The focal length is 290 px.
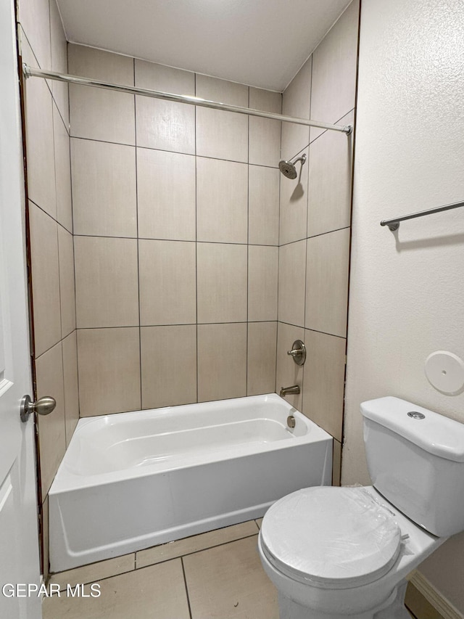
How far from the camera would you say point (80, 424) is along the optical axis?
1700 mm

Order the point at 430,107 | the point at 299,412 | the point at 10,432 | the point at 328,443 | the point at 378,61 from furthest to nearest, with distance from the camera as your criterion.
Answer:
the point at 299,412, the point at 328,443, the point at 378,61, the point at 430,107, the point at 10,432

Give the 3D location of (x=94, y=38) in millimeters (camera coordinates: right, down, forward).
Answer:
(-740, -1457, 1558)

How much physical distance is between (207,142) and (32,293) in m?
1.43

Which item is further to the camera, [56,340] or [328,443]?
[328,443]

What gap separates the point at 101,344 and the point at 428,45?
201 cm

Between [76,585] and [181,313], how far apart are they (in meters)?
1.34

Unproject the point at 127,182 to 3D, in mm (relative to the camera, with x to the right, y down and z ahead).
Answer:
(-623, -755, 1720)

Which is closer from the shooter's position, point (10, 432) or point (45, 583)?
point (10, 432)

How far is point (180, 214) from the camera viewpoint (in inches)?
72.4

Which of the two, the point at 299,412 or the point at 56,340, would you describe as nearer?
the point at 56,340

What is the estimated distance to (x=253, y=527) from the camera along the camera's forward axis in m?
1.44

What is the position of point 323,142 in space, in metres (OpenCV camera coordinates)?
(0.50, -0.91, 1.58)

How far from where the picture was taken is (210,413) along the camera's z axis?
1.94 metres

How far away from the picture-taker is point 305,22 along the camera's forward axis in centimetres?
145

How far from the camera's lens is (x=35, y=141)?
1.08m

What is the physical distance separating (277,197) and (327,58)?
766 millimetres

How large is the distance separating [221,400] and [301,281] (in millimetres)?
993

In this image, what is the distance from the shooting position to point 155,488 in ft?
4.29

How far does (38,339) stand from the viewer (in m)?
1.07

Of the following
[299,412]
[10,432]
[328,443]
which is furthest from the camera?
[299,412]

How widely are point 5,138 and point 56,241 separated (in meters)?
0.73

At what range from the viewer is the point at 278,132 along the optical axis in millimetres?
2021
